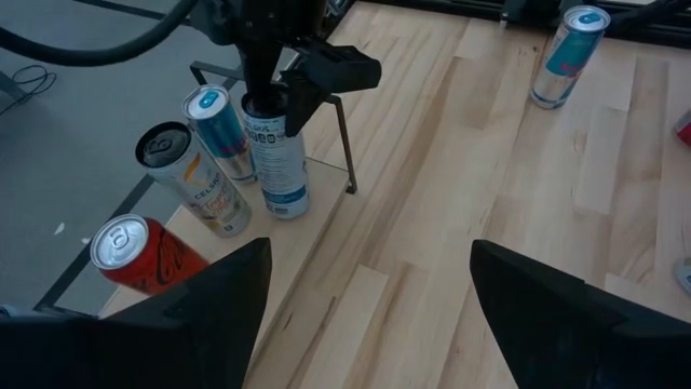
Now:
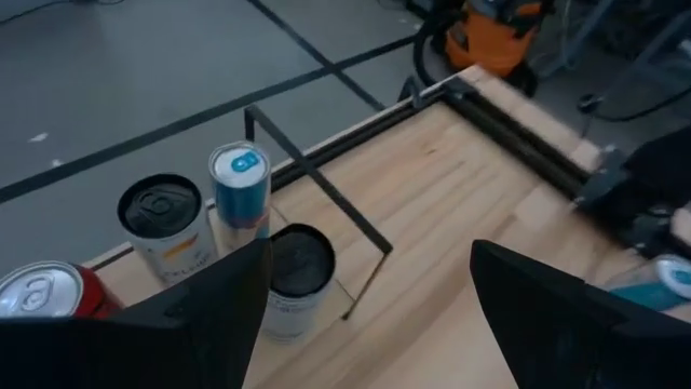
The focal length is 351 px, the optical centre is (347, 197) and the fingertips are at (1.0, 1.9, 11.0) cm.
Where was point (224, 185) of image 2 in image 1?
[201, 119]
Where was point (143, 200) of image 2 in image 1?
[151, 147]
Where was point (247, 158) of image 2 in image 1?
[209, 96]
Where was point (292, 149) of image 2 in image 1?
[238, 75]
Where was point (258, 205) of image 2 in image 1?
[237, 127]
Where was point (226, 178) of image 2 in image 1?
[200, 115]
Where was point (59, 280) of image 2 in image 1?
[131, 228]
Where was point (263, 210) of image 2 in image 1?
[243, 128]
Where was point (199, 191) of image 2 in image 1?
[184, 124]
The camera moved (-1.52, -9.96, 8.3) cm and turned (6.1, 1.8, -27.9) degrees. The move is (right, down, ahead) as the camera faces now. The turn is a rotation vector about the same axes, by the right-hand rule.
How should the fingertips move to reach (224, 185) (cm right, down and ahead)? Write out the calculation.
Same point in image 1: (201, 119)
Lens distortion: small
Corrected for the turn = (201, 119) rotated by (-6.1, -1.8, 27.9) degrees = (237, 95)
Disparity in y = 95 - 185 = -90 px
Pixels from centre = 95 - 197 = -102 px
Depth = (focal length * move down - pixels from centre * move ahead) / disparity = (351 * (-9.96) - (-102) * 8.3) / (-90) = (-3495.96 - (-846.6)) / (-90) = -2649.36 / (-90) = 29.4 cm
Right of the camera = (x - centre x) * depth / focal length = (224 - 347) * 29.4 / 351 = -10.3 cm
Down from the camera = (y - centre y) * depth / focal length = (185 - 197) * 29.4 / 351 = -1.0 cm
From the fingertips = (right, down, depth) - fingertips = (-10.3, -1.0, 29.4) - (1.0, 1.9, 11.0) = (-11.3, -2.9, 18.4) cm
Between the fingers? no
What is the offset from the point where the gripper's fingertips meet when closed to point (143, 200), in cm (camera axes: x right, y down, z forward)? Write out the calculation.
Same point in image 1: (151, 147)
Lens distortion: small
Corrected for the turn = (151, 147) rotated by (-6.1, -1.8, 27.9) degrees = (179, 95)
Disparity in y = 95 - 200 = -105 px
Pixels from centre = 95 - 197 = -102 px
Depth = (focal length * move down - pixels from centre * move ahead) / disparity = (351 * (-9.96) - (-102) * 8.3) / (-105) = (-3495.96 - (-846.6)) / (-105) = -2649.36 / (-105) = 25.2 cm
Right of the camera ≈ -14.9 cm
Down from the camera ≈ 0.2 cm
From the fingertips = (right, down, depth) - fingertips = (-14.9, 0.2, 25.2) - (1.0, 1.9, 11.0) = (-15.9, -1.7, 14.2) cm
Between the fingers? no
